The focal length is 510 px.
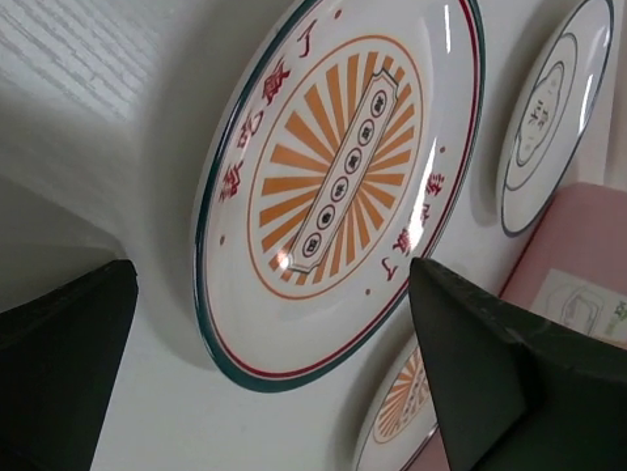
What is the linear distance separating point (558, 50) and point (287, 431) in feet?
0.990

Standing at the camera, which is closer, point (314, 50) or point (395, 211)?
point (314, 50)

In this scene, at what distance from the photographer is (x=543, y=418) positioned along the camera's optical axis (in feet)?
0.245

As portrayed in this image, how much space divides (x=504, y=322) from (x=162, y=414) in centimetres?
13.6

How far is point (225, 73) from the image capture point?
0.145 metres

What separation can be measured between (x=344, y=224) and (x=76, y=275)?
0.121m

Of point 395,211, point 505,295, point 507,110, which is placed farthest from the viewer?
point 505,295

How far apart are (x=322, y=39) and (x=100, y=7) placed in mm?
74

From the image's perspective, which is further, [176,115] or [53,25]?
[176,115]

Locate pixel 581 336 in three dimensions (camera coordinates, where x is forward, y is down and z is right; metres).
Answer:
(0.087, 0.017, 0.044)

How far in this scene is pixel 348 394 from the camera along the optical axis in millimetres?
318

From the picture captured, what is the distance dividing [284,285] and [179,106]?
94mm

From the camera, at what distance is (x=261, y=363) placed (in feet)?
0.659

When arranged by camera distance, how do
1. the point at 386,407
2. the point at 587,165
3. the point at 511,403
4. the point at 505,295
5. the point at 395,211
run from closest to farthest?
the point at 511,403 < the point at 395,211 < the point at 386,407 < the point at 505,295 < the point at 587,165

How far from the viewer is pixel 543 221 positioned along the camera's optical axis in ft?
1.731

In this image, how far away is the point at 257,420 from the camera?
0.242 metres

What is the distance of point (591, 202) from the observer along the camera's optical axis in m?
0.512

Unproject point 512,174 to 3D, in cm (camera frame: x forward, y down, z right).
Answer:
(38.1, -4.5, 14.6)

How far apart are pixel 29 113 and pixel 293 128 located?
0.284 feet

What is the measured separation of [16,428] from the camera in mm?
87

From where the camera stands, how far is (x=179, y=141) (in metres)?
0.142

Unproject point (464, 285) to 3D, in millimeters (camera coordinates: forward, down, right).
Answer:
(119, 11, 34)

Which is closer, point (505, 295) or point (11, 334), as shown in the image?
point (11, 334)
